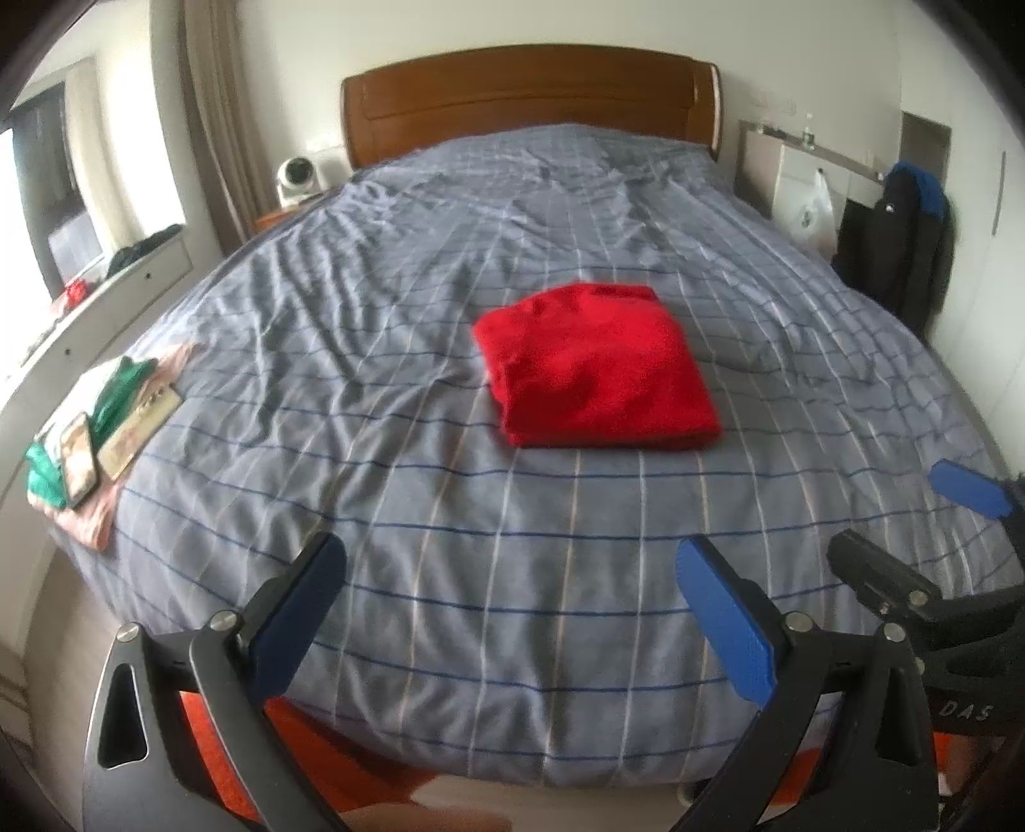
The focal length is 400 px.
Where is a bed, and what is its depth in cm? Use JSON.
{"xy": [398, 359], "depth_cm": 39.7}
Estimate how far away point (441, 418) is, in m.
0.331
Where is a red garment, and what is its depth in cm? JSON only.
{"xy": [596, 368], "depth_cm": 30.8}
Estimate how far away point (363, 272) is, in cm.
57.2
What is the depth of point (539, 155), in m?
1.122
